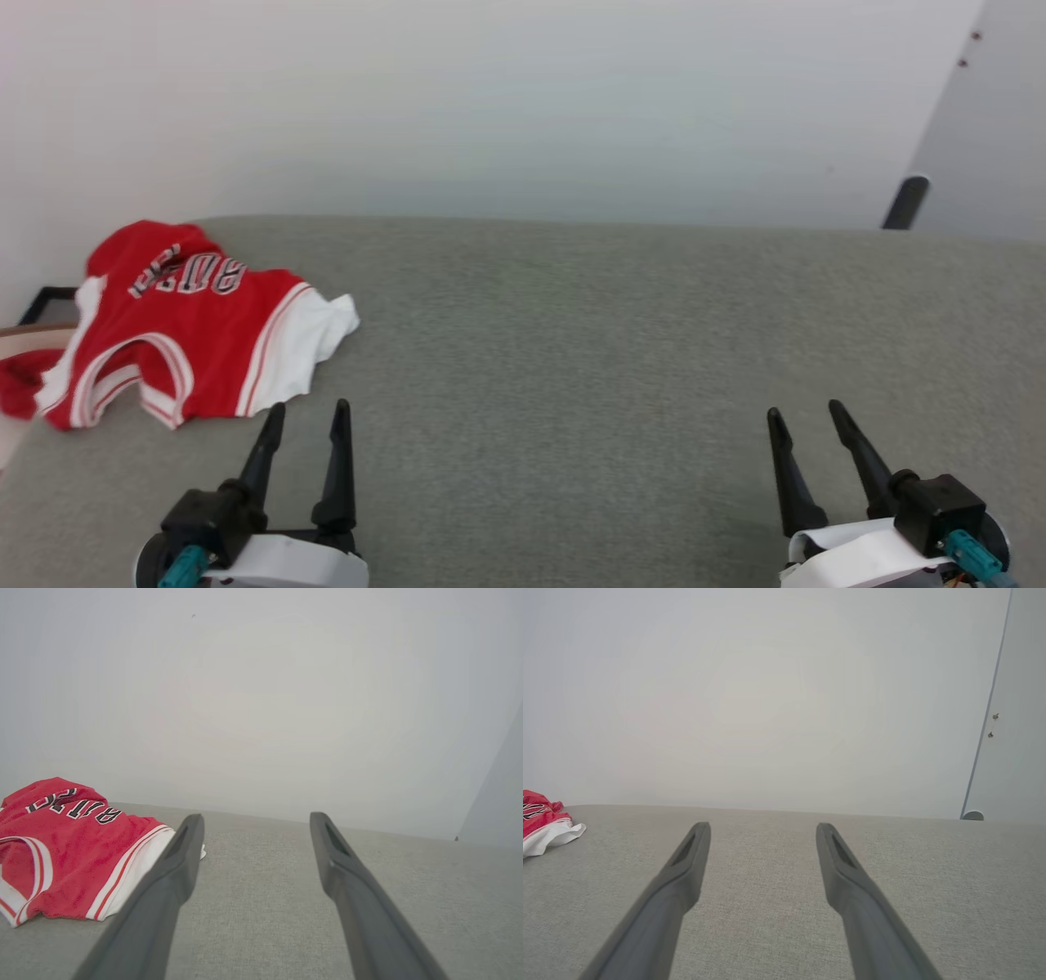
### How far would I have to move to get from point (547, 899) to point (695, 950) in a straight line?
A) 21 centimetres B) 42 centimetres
A

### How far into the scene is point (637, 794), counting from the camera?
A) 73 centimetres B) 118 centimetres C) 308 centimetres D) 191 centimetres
A

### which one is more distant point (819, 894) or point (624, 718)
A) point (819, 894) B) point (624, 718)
B

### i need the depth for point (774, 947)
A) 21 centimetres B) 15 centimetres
A

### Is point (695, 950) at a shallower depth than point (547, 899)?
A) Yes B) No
A

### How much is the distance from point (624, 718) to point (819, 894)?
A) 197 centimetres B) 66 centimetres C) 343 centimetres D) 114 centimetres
B

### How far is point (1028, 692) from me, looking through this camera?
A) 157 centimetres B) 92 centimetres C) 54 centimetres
C

